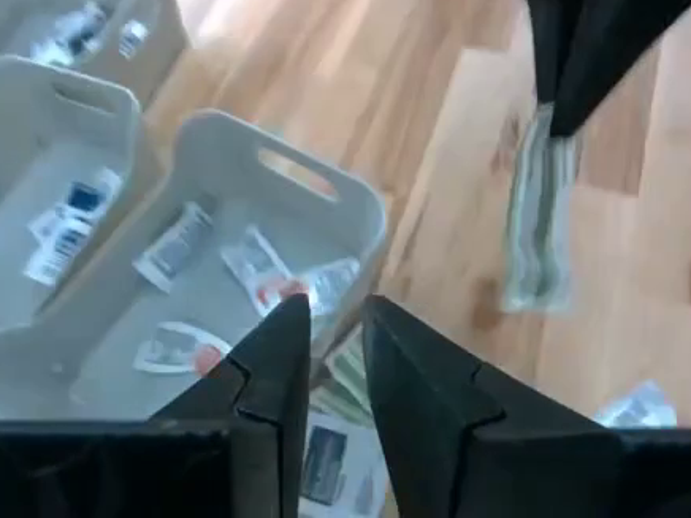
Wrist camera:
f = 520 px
How far are you from the narrow strip at pixel x=538, y=225? Measure from the fingertips. Tell me briefly.
That's about 141 mm.

